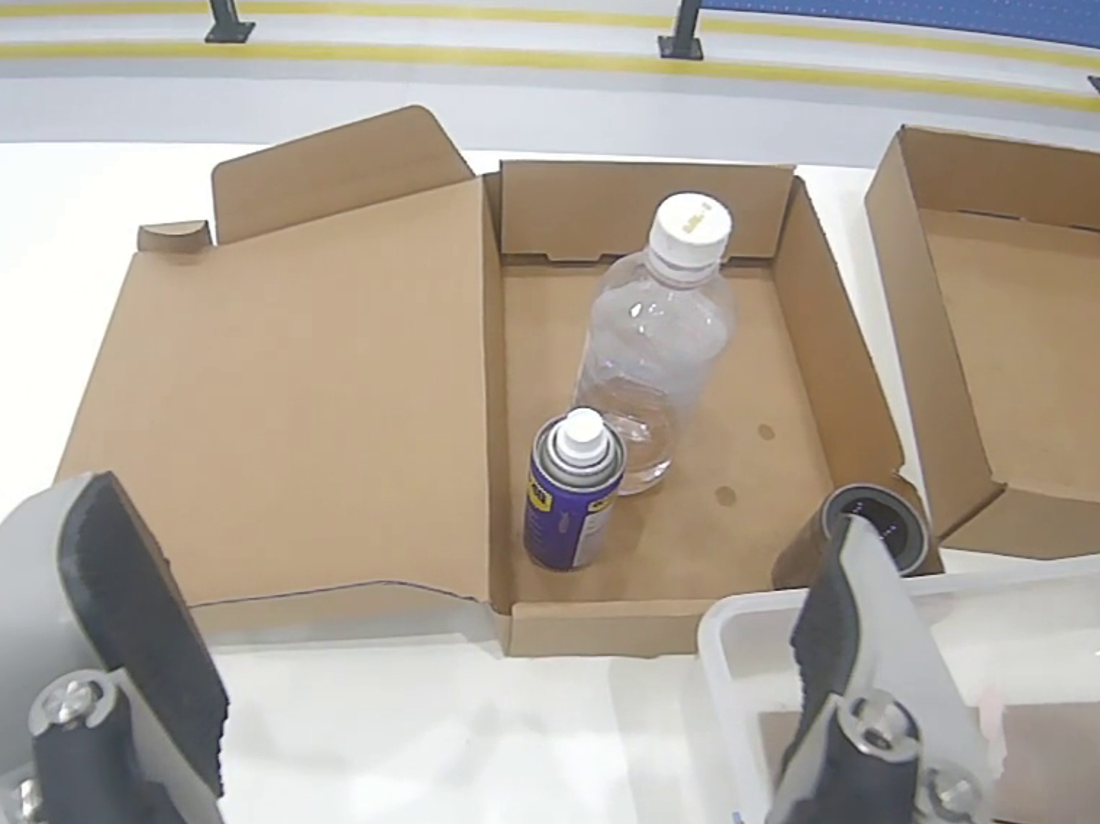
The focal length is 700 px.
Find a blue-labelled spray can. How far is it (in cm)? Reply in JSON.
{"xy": [577, 461], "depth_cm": 31.3}
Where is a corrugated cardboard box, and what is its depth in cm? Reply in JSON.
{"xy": [319, 403], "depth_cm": 40.8}
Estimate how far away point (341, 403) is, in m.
0.403
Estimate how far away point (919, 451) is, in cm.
43.1
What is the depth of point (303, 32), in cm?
224.0
